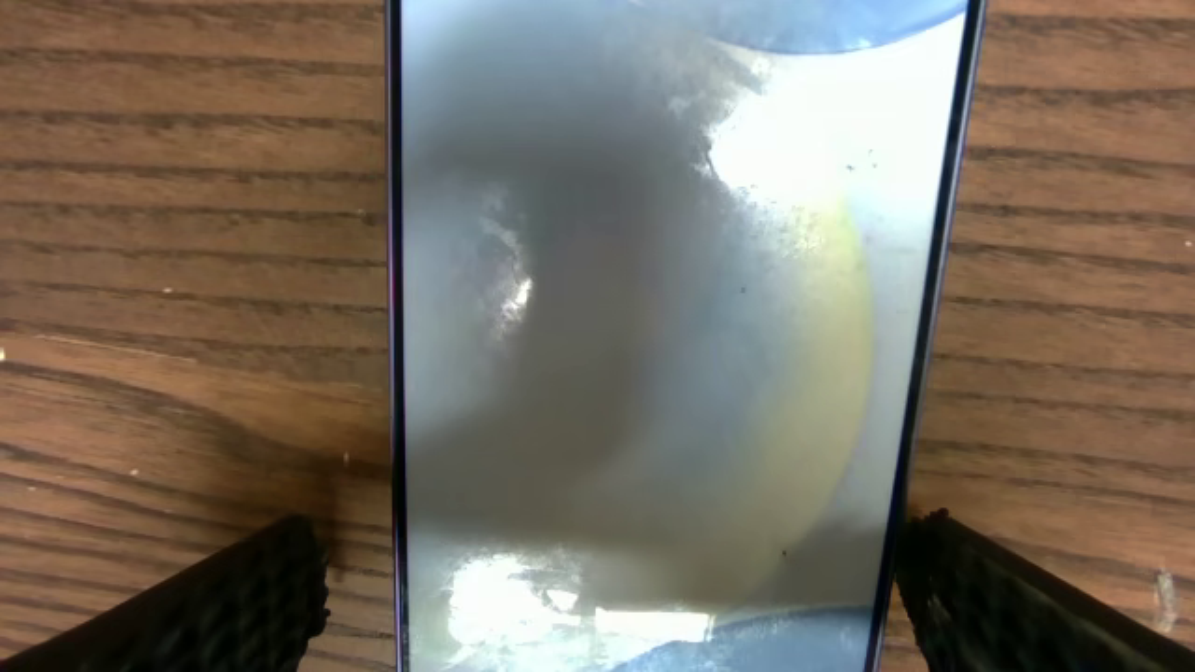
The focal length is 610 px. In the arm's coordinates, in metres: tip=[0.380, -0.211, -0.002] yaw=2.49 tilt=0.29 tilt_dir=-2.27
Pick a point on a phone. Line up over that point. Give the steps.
Phone: at (674, 159)
Where the gripper would land: (593, 546)
Gap right in the image ≈ 0.011 m
Gap up in the image ≈ 0.060 m
Image right, in the arm's axes = (cos(yaw), sin(yaw)) = (cos(2.49), sin(2.49)) = (-0.795, 0.606)
Image up, in the arm's axes = (-sin(yaw), cos(yaw)) = (-0.606, -0.795)
Move = gap right × image right + gap up × image up = 0.011 × (-0.795, 0.606) + 0.060 × (-0.606, -0.795) = (-0.045, -0.041) m
Goal = tip + move = (0.380, -0.211) + (-0.045, -0.041) = (0.335, -0.252) m
Distance to move = √((-0.045)² + (-0.041)²) = 0.061 m
Lined up before moving (within 0.02 m)? 0.061 ≥ 0.02, so no
